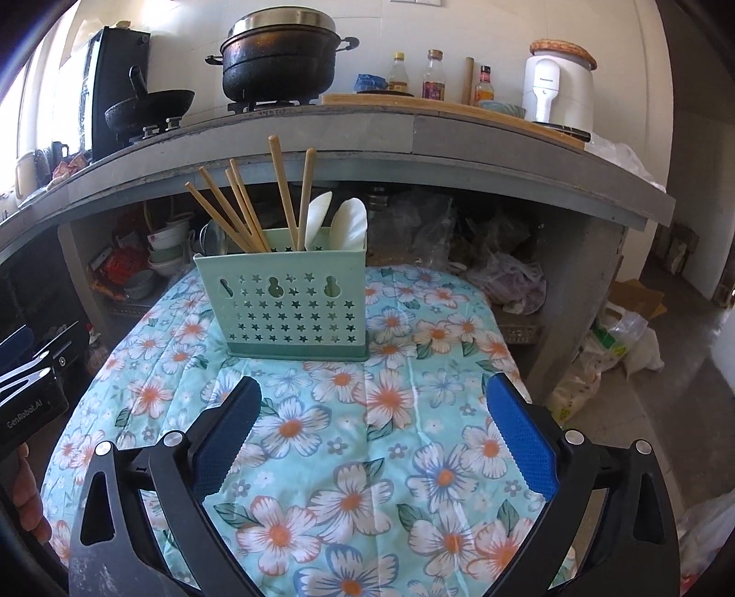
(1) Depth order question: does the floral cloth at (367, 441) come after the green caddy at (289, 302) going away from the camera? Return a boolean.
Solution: False
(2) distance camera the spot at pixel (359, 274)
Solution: 26 centimeters
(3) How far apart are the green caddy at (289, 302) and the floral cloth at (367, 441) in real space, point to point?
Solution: 15 centimeters
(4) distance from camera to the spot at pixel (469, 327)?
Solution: 37 centimeters
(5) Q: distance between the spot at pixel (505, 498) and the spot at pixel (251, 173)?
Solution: 52 centimeters
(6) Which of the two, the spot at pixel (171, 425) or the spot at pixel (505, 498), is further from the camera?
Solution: The spot at pixel (171, 425)
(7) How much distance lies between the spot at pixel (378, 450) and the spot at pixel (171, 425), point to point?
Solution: 21 centimeters
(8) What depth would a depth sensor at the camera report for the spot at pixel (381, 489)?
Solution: 19 centimeters
